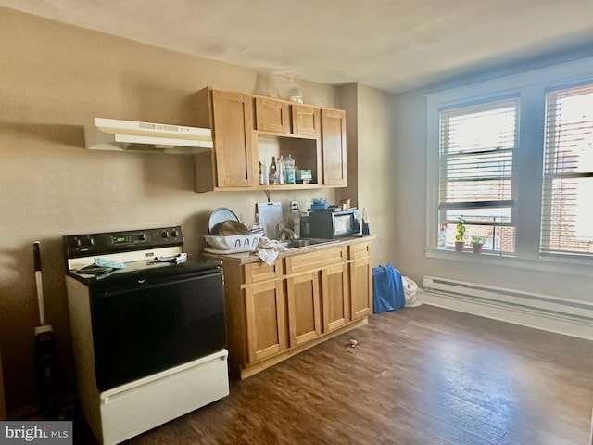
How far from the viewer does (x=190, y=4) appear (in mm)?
2057

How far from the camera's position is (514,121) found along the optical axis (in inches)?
136

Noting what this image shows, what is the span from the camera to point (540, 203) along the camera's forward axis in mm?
3340

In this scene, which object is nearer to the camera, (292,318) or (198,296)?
(198,296)

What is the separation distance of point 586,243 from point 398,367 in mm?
2075

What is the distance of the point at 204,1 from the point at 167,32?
0.52m

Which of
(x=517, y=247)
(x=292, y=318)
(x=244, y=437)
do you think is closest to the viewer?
(x=244, y=437)

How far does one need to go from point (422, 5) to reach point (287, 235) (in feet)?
6.93

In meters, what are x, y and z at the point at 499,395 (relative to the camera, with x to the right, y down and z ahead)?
(1.30, 1.11, 2.25)

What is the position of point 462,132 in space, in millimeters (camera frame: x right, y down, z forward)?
(1817, -987, 3846)

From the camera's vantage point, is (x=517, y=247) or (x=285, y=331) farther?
(x=517, y=247)

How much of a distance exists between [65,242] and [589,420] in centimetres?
327

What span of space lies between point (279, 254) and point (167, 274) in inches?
35.3

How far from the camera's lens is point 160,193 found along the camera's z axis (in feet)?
8.88

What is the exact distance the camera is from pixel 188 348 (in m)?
2.16

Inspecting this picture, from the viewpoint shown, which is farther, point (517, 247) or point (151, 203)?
point (517, 247)

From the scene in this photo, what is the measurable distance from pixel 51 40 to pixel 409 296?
3.90 meters

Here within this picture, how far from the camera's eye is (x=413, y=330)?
132 inches

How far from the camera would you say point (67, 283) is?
225 cm

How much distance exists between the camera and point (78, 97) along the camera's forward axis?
2326 millimetres

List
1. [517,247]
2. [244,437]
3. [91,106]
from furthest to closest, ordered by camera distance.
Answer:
[517,247] → [91,106] → [244,437]

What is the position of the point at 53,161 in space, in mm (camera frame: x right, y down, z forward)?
(-1552, -387, 2246)

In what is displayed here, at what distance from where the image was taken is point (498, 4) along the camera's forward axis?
2.20m
